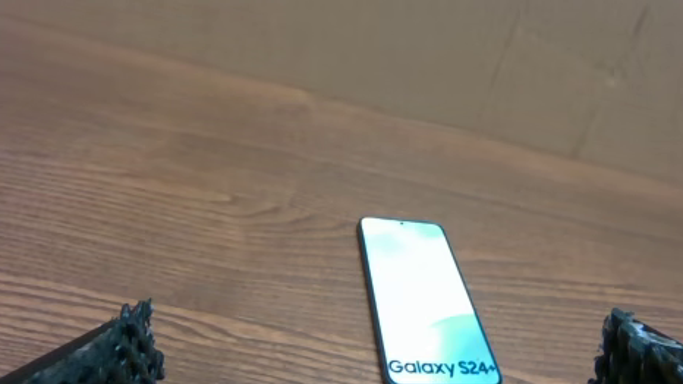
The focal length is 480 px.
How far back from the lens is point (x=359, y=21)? Depth: 56.1 cm.
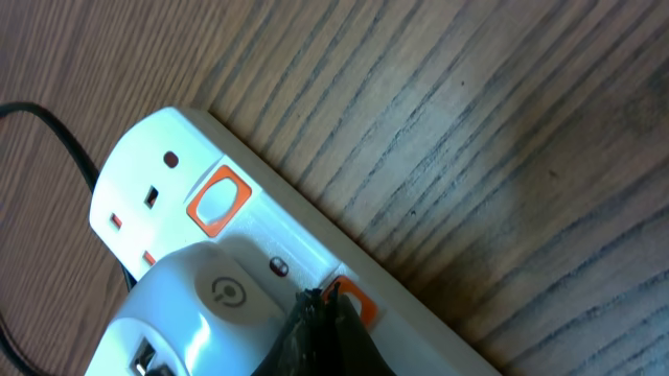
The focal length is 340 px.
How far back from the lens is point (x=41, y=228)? Depth: 19.7 cm.
